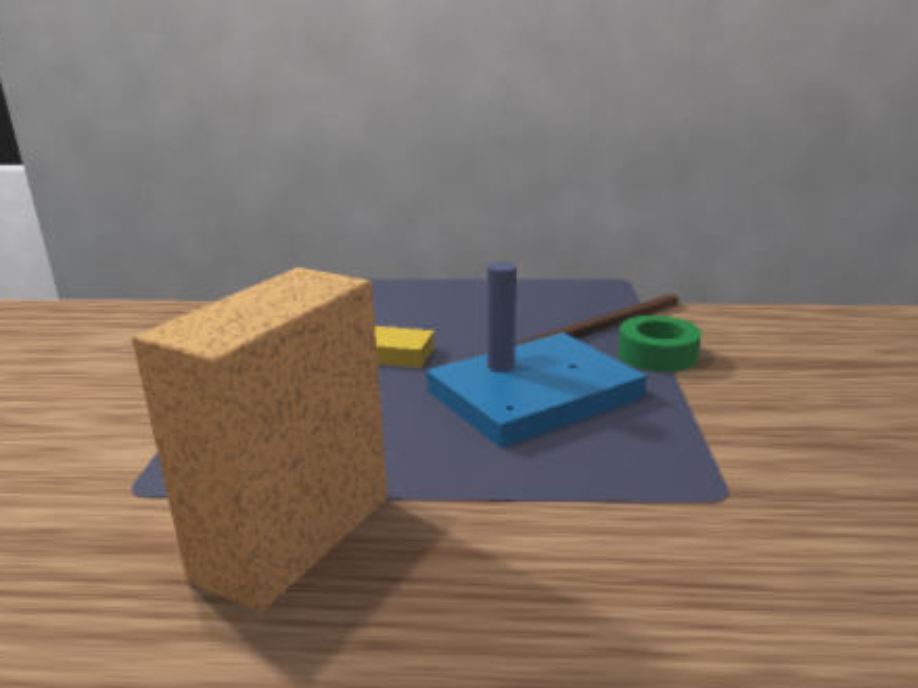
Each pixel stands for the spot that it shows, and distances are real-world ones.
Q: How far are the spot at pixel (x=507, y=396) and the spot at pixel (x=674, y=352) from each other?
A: About 0.13 meters
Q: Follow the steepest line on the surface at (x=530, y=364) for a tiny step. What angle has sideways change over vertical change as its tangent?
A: About 90°
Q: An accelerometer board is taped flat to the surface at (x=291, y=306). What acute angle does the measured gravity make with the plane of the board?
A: About 89°
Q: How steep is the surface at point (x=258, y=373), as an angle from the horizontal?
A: About 90°
